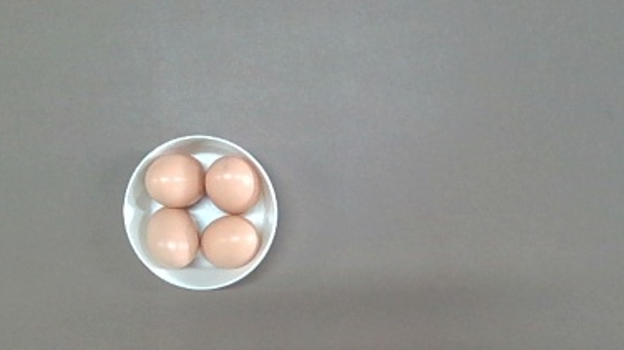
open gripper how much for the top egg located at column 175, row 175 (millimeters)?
about 44 millimeters
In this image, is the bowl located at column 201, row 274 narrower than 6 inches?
yes
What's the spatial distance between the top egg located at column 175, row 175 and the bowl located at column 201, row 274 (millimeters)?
about 81 millimeters
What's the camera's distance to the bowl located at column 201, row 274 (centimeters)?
about 51.0 centimeters
